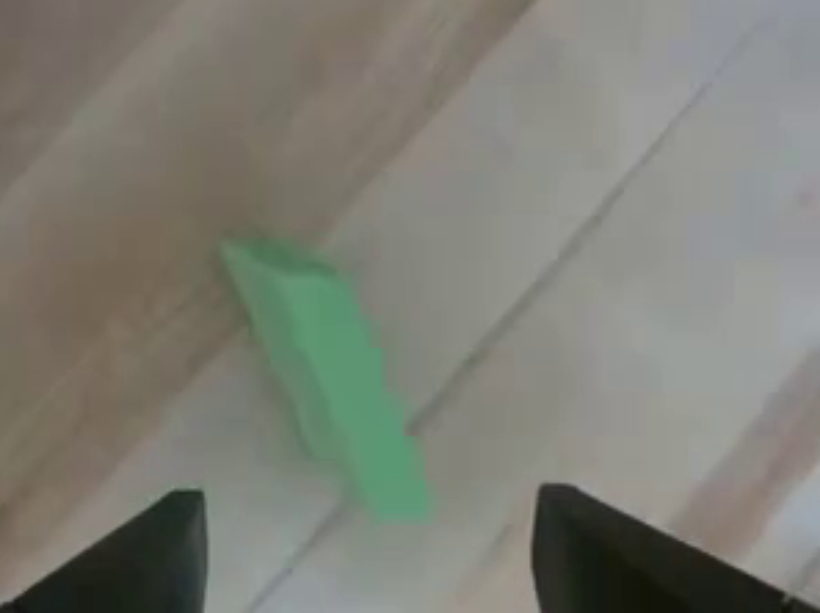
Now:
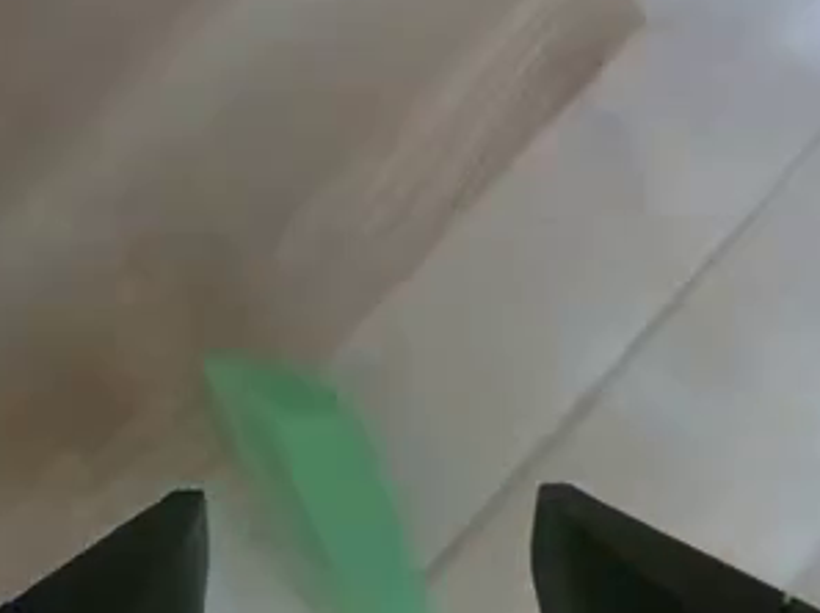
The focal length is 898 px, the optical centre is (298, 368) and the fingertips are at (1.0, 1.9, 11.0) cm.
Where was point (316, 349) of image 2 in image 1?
[313, 226]
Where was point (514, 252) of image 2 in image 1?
[474, 152]
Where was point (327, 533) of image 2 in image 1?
[326, 390]
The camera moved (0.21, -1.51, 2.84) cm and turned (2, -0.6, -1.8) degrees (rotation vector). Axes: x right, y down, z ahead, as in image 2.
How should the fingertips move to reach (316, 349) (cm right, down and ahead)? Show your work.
In image 1: (313, 226)
Lens distortion: small
Corrected for the turn = (313, 226) rotated by (-2, 0.6, 1.8) degrees = (326, 259)
Shift in y = 259 - 349 = -90 px
Pixels from centre = 259 - 368 = -109 px
Depth = (focal length * move down - pixels from centre * move ahead) / shift = (898 * (-1.51) - (-109) * 2.84) / (-90) = (-1355.98 - (-309.56)) / (-90) = -1046.42 / (-90) = 11.6 cm
Right of the camera = (x - centre x) * depth / focal length = (316 - 298) * 11.6 / 898 = 0.2 cm
Down from the camera = (y - centre y) * depth / focal length = (349 - 368) * 11.6 / 898 = -0.2 cm
Offset = (right, down, depth) - fingertips = (0.2, -0.2, 11.6) - (1.0, 1.9, 11.0) = (-0.8, -2.1, 0.6) cm
If I closed now, would that point be between the fingertips? maybe
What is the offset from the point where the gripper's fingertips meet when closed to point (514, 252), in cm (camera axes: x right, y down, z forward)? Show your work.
In image 1: (474, 152)
Lens distortion: small
Corrected for the turn = (474, 152) rotated by (-2, 0.6, 1.8) degrees = (489, 190)
Shift in y = 190 - 252 = -62 px
Pixels from centre = 190 - 368 = -178 px
Depth = (focal length * move down - pixels from centre * move ahead) / shift = (898 * (-1.51) - (-178) * 2.84) / (-62) = (-1355.98 - (-505.52)) / (-62) = -850.46 / (-62) = 13.7 cm
Right of the camera = (x - centre x) * depth / focal length = (514 - 298) * 13.7 / 898 = 3.3 cm
Down from the camera = (y - centre y) * depth / focal length = (252 - 368) * 13.7 / 898 = -1.8 cm
Offset = (right, down, depth) - fingertips = (3.3, -1.8, 13.7) - (1.0, 1.9, 11.0) = (2.3, -3.7, 2.7) cm
If I closed now, would that point be between the fingertips? no
